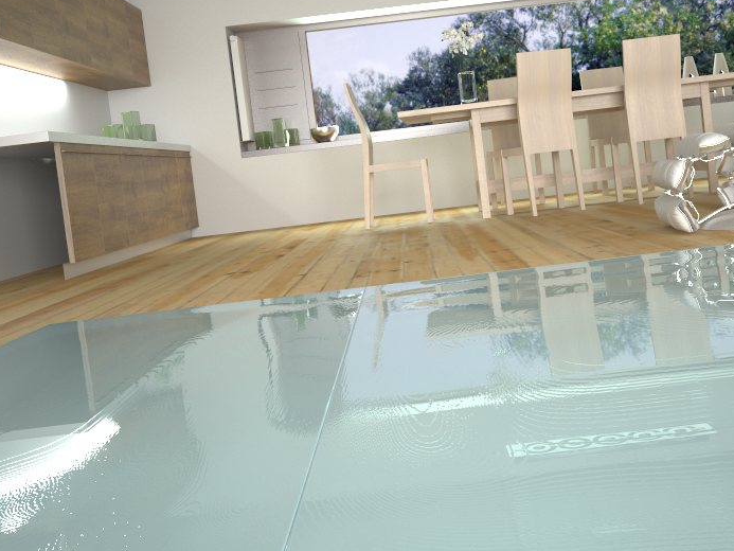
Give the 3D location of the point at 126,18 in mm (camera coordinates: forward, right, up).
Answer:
(7615, -1951, 2087)

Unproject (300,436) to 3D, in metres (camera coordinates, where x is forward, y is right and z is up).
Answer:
(1.50, -0.10, -0.25)

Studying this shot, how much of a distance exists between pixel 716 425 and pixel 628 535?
38cm

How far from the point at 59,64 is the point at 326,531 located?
5.85m

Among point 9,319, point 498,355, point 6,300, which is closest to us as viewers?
point 498,355

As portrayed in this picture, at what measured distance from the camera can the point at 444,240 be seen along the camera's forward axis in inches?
191

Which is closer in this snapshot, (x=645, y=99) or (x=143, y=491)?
(x=143, y=491)

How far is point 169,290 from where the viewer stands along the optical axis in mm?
3978

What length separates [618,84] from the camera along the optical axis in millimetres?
7532

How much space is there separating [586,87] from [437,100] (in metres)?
1.50

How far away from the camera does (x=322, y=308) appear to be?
2.88 meters

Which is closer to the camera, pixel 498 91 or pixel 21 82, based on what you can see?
pixel 21 82

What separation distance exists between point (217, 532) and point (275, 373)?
34.4 inches

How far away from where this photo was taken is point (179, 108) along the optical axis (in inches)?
322

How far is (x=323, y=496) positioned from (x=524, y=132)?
4834 millimetres

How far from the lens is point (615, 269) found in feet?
9.62

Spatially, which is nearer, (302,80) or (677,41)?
(677,41)

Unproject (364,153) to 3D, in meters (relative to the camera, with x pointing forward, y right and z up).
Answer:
(6.44, -0.01, 0.84)

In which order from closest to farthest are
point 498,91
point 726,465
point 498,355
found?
point 726,465 < point 498,355 < point 498,91

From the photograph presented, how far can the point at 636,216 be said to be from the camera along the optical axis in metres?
4.85

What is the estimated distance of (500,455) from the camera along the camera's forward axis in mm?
1276

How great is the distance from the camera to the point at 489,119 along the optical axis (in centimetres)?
607

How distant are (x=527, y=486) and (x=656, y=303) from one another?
4.05 feet
